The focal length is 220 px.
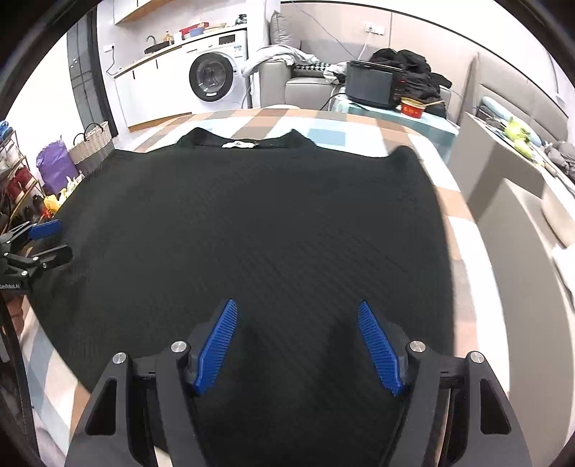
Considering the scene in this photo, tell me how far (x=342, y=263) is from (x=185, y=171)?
21.9 centimetres

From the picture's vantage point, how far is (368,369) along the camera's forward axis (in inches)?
4.29

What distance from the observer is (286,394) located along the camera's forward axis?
0.10m

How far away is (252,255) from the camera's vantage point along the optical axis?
16.0 cm

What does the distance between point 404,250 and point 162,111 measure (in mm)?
2560

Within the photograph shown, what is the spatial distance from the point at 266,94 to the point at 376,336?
5.647 ft

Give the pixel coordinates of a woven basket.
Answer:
(92, 146)

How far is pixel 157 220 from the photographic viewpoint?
0.622ft

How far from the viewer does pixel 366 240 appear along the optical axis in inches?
6.42

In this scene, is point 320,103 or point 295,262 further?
point 320,103

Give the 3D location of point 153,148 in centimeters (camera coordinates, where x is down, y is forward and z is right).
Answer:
(-22.4, 37.7, -31.7)

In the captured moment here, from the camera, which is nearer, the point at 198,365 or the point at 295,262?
the point at 198,365

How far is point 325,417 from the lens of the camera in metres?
0.09

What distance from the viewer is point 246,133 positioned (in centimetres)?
35.1

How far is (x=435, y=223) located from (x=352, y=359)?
137 mm

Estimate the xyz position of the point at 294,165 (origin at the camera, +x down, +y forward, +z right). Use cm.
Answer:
(-9.3, 23.2, -0.2)

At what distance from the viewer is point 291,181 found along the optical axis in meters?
0.21

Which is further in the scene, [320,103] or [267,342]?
[320,103]
